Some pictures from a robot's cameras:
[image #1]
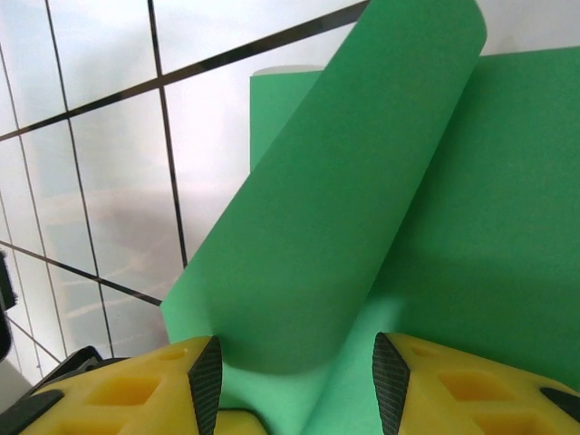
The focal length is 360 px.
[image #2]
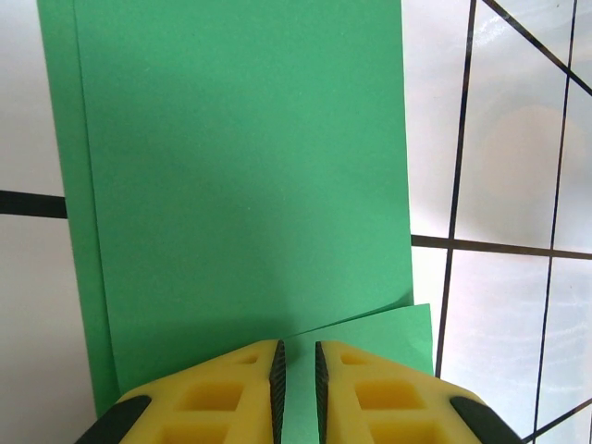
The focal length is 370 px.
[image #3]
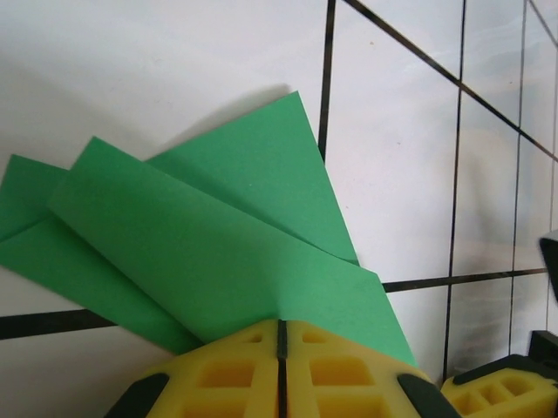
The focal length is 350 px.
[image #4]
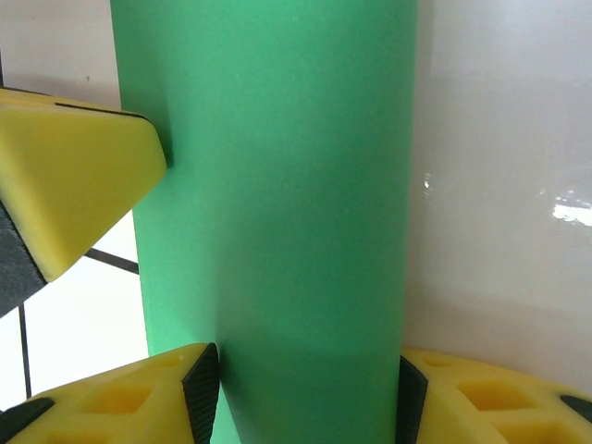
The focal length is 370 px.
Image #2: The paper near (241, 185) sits 3 inches from the camera.
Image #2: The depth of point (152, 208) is 3 inches.
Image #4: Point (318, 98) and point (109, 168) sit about 2 inches from each other.
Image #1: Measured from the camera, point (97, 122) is 7 inches away.
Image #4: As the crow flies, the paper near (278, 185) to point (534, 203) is 2 inches.
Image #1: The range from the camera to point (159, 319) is 7 inches.
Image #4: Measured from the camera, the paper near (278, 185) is 3 inches away.
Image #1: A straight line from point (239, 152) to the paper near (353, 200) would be 2 inches long.
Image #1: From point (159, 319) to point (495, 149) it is 7 inches.
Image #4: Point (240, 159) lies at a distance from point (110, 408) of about 2 inches.
